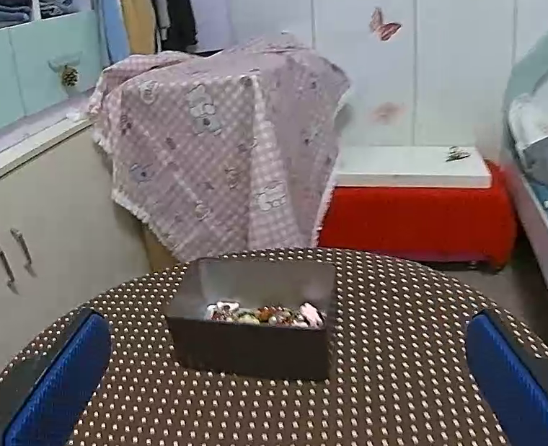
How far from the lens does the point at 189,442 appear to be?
1.074 ft

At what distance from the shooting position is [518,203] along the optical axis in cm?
139.1

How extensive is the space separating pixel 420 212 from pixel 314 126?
1.533 feet

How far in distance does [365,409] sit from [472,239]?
130.0cm

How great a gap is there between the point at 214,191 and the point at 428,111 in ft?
3.16

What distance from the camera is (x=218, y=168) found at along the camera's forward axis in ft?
3.72

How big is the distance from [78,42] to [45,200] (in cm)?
49.1

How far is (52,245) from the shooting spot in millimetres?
992

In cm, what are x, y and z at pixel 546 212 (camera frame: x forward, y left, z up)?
(112.0, -78.9, 1.8)

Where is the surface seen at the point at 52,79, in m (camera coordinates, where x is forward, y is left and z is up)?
(1.050, 0.599, 0.376)

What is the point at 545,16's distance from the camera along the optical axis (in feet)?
4.34

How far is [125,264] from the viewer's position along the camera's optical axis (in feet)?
4.26

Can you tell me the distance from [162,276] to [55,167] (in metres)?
0.63

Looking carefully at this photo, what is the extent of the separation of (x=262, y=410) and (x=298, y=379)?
4.4cm

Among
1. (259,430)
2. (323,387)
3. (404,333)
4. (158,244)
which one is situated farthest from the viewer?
(158,244)

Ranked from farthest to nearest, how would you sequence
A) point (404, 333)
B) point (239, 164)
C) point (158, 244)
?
point (158, 244)
point (239, 164)
point (404, 333)

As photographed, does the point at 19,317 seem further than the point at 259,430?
Yes

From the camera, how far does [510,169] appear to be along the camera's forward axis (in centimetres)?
149.3

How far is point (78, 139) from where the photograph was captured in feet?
3.49

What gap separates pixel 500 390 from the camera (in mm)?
92

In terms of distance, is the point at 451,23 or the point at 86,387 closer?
the point at 86,387

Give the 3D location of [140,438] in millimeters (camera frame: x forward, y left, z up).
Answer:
(331, 112, -181)
